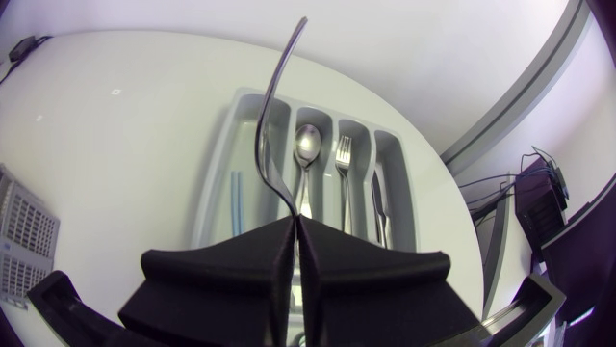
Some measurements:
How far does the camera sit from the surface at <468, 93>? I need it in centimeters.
53.0

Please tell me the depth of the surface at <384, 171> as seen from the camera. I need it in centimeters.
36.7

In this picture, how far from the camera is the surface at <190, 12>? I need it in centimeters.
41.7

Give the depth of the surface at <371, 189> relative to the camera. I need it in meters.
0.336

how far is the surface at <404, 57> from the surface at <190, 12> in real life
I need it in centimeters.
58.3

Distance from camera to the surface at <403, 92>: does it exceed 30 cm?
Yes.

